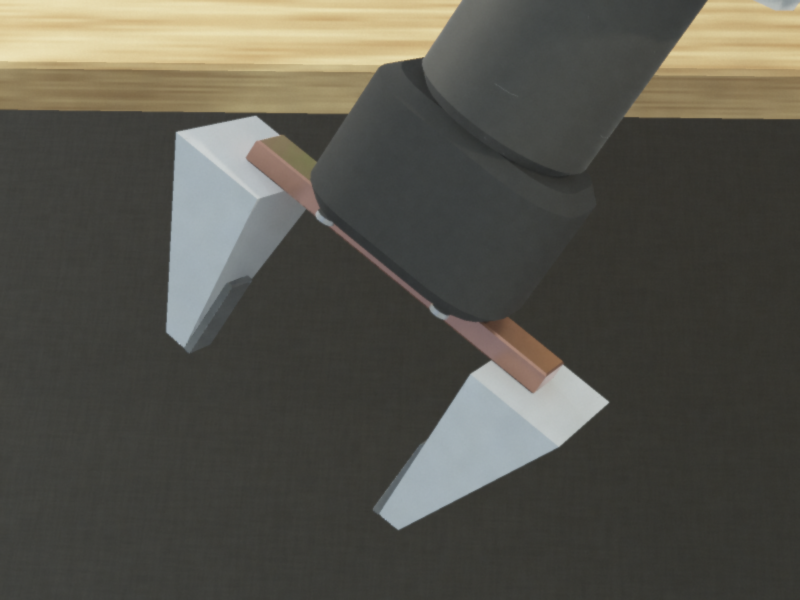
* **depth at the point at x=161, y=176:** 153 centimeters
* **the point at x=490, y=421 depth value:** 40 centimeters
* **range to the point at x=455, y=548:** 133 centimeters
* **camera depth of the point at x=518, y=364:** 40 centimeters
* **true distance the point at x=455, y=548 to the point at x=518, y=364:** 94 centimeters
* **the point at x=509, y=142 camera range:** 38 centimeters
* **depth reading for the point at x=34, y=308:** 146 centimeters
